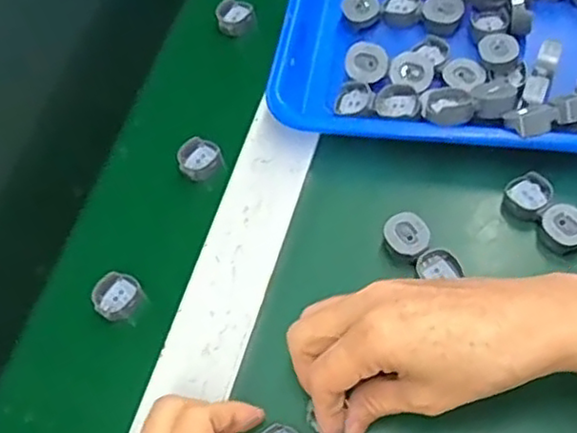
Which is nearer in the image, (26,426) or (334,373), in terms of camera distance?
(334,373)

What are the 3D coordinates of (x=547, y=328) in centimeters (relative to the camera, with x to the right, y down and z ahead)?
(11.7, 5.1, 29.0)

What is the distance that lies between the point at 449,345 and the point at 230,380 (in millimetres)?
142

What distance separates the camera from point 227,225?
1.424ft

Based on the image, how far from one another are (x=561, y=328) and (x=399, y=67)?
22.1cm

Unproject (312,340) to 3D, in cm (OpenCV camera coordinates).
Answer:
(1.3, 6.3, 33.7)

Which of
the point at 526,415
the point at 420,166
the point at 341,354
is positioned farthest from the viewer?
the point at 420,166

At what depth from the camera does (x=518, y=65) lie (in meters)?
0.439

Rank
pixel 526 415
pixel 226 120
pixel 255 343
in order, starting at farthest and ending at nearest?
pixel 226 120 > pixel 255 343 > pixel 526 415

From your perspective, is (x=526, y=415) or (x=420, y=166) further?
(x=420, y=166)

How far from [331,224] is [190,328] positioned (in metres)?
0.108

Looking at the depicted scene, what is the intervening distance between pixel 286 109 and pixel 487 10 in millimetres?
160

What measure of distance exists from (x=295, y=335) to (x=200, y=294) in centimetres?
8.8

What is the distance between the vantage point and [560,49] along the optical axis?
0.426 m

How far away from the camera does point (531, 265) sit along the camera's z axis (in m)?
0.395

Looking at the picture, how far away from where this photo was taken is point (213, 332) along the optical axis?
0.398 m

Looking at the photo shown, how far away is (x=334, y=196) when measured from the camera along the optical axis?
0.431 m

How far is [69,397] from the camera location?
41.4 centimetres

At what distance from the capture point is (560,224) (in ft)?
1.271

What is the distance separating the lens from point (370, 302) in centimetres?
30.9

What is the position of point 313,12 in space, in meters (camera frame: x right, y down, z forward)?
(0.019, -0.144, 0.494)

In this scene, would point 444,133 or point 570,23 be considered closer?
point 444,133

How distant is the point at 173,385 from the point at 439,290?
16.8 cm
